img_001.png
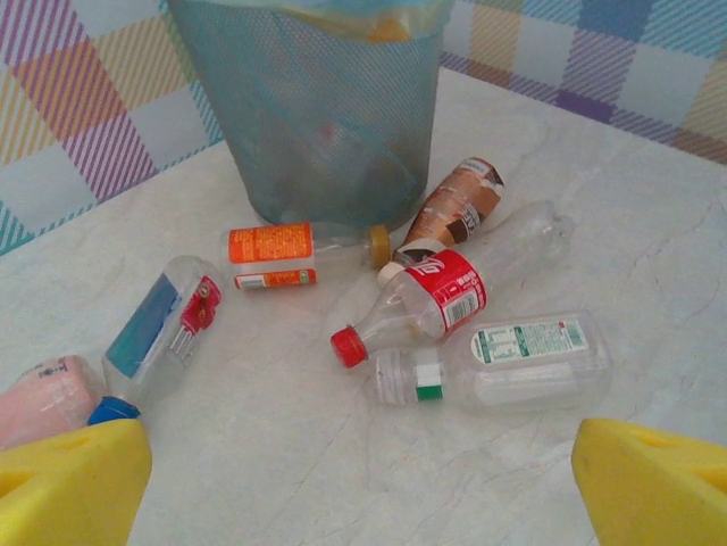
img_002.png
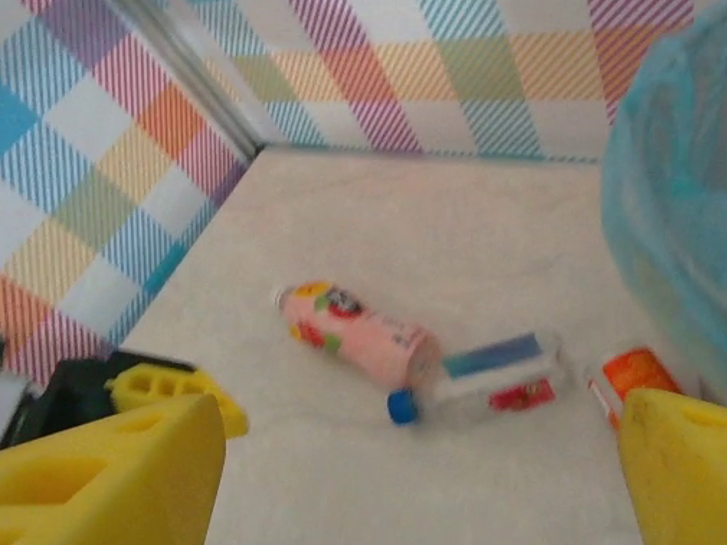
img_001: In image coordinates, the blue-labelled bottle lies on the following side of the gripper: left.
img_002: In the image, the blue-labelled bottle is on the right.
